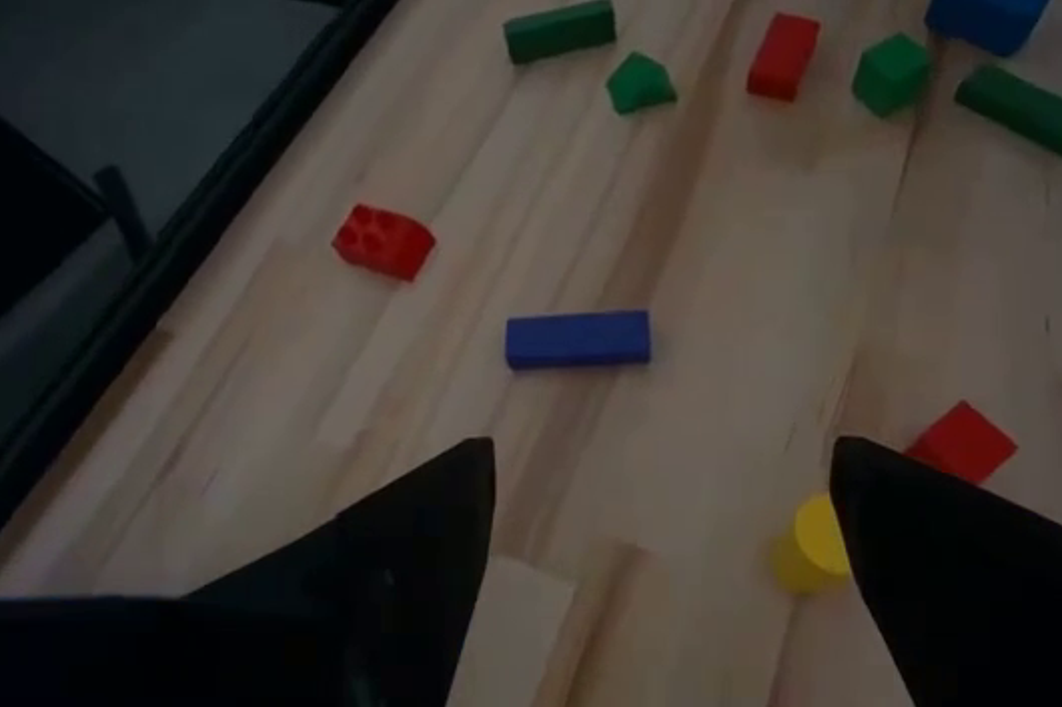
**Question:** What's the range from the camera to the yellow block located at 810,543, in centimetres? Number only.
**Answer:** 23.9

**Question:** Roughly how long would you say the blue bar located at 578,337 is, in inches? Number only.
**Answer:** 3.0

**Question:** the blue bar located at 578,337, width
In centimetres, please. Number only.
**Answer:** 2.8

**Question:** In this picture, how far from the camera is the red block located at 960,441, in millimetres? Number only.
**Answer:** 278

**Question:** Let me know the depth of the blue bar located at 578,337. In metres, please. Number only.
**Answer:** 0.334

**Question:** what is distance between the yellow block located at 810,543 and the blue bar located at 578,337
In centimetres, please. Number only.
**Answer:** 15.3

